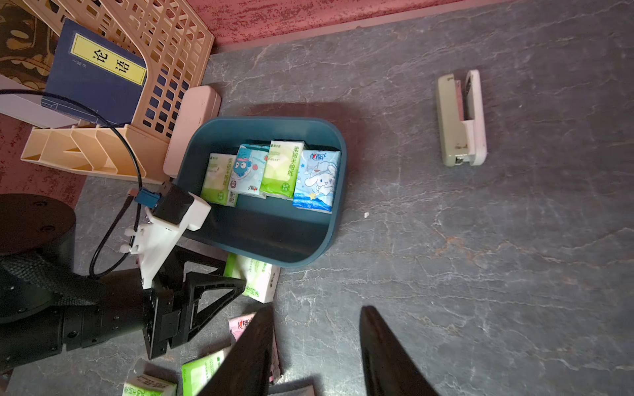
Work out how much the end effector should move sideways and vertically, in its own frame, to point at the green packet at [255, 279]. Left: 75 millimetres; down: 129 millimetres
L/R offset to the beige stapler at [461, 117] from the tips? Right: 163 millimetres
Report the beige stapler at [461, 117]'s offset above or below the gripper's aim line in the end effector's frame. Up: 48 millimetres
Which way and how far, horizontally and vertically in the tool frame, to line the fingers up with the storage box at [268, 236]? Left: 66 millimetres; down: 105 millimetres
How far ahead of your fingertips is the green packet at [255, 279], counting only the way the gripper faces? 144 millimetres
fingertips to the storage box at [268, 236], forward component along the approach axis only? 196 millimetres
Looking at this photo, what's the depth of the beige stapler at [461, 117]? 247 millimetres
